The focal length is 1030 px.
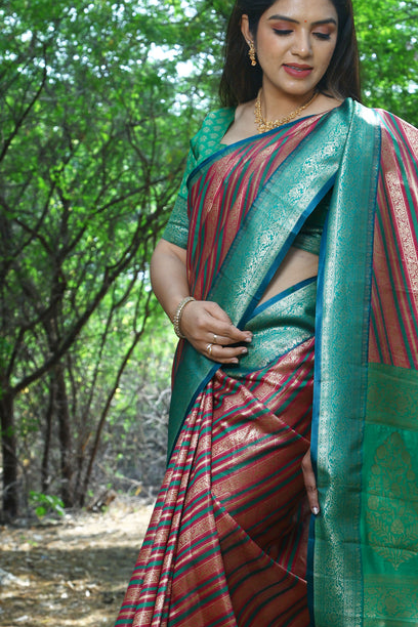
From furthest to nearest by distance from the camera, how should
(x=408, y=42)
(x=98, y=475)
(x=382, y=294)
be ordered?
(x=98, y=475), (x=408, y=42), (x=382, y=294)

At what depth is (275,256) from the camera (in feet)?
8.02

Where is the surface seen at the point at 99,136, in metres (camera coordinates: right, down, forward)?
(-0.79, -1.28, 7.77)

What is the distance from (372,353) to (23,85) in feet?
15.7

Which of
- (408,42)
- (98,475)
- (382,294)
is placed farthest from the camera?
(98,475)

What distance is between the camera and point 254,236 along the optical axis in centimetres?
247

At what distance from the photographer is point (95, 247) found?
811 centimetres

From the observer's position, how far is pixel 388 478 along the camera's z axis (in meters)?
2.28

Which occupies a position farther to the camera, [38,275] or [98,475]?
[98,475]

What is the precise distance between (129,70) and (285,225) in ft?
17.5

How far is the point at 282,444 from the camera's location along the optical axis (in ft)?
7.70

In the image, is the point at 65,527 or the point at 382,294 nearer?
the point at 382,294

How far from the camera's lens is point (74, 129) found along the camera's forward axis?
7573mm

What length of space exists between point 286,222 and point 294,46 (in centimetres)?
47

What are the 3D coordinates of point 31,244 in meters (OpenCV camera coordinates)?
(-1.32, -0.51, 7.87)

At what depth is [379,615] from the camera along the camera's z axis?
2.15m

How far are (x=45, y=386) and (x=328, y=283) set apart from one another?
6546 millimetres

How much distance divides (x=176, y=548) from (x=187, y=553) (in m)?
0.04

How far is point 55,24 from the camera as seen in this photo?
20.9 ft

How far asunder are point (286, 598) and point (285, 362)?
55 centimetres

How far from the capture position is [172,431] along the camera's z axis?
255cm

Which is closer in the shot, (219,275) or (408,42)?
(219,275)

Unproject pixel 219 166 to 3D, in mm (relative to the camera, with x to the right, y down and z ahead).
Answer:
(28, -369, 2649)
